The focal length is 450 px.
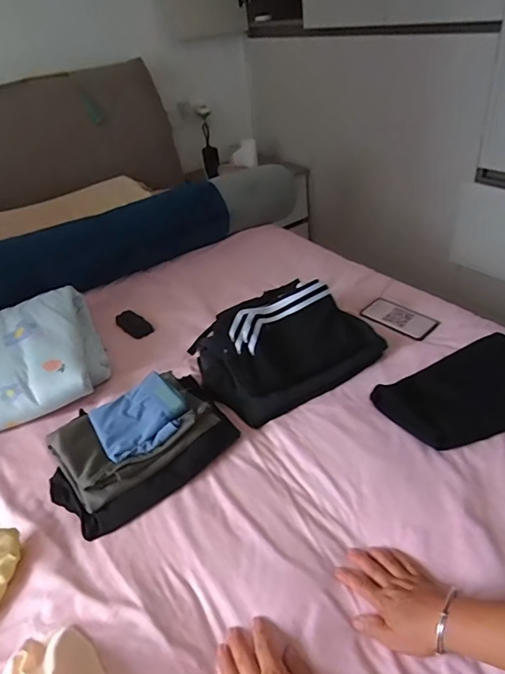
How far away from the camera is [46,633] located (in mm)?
544

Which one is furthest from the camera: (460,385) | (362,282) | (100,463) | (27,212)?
(27,212)

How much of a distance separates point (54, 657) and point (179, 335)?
66.5cm

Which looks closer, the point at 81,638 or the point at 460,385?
the point at 81,638

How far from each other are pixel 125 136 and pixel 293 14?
93.0cm

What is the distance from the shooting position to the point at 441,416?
758 mm

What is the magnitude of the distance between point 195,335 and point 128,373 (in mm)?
170

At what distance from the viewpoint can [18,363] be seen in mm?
875

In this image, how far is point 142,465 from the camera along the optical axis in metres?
0.709

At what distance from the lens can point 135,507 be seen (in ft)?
2.285

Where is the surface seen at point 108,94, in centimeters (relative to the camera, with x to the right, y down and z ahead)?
(-50.4, -85.4, 164.9)

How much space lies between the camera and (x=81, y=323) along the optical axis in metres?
1.117

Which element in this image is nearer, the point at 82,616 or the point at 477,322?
the point at 82,616

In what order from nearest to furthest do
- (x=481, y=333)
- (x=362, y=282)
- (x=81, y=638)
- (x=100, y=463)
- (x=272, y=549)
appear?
(x=81, y=638), (x=272, y=549), (x=100, y=463), (x=481, y=333), (x=362, y=282)

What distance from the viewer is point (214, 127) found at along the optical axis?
8.335 feet

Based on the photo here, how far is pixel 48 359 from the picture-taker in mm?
866

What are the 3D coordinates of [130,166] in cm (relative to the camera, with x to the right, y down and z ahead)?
(-47.3, -66.4, 181.8)

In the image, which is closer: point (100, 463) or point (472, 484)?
point (472, 484)

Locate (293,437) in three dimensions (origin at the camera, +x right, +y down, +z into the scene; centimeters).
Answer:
(7.0, 17.2, 76.0)

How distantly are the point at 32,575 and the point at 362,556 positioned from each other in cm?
43.9

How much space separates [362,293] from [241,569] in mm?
681

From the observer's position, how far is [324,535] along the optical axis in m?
0.624

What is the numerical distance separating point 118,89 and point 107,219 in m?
0.658
